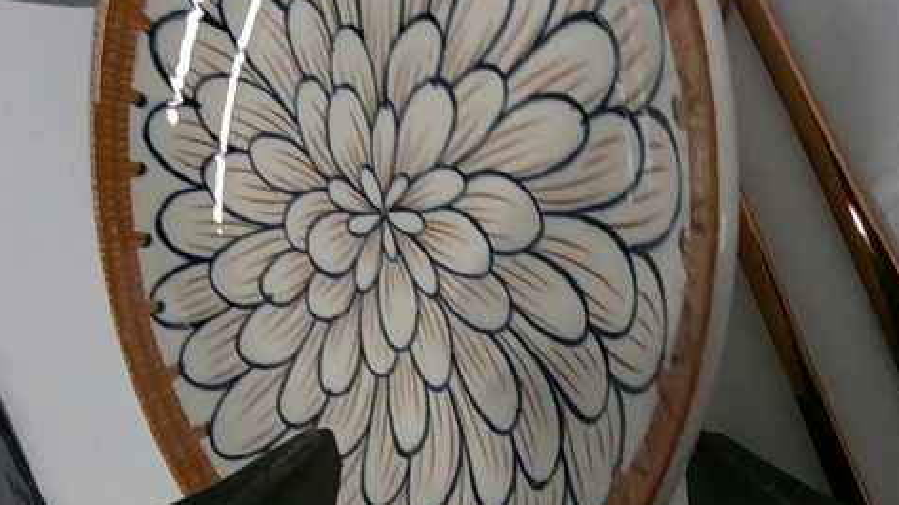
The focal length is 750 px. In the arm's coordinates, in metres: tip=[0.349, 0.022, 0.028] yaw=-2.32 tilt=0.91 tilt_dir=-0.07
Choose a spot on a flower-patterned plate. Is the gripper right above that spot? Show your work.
Flower-patterned plate: at (416, 153)
Going straight down, the gripper lands at: (547, 431)
Error right in the image ≈ -0.042 m
Error up in the image ≈ 0.060 m
Image right, in the arm's axes = (cos(yaw), sin(yaw)) = (cos(-2.32), sin(-2.32)) = (-0.681, -0.732)
Image up, in the arm's axes = (-sin(yaw), cos(yaw)) = (0.732, -0.681)
Move = error right × image right + error up × image up = -0.042 × (-0.681, -0.732) + 0.060 × (0.732, -0.681) = (0.073, -0.010) m
Target = tip + move = (0.349, 0.022) + (0.073, -0.010) = (0.422, 0.012) m
Length of the move = √(0.073² + (-0.010)²) = 0.074 m
Lined up (within 0.02 m)? 0.074 ≥ 0.02, so no
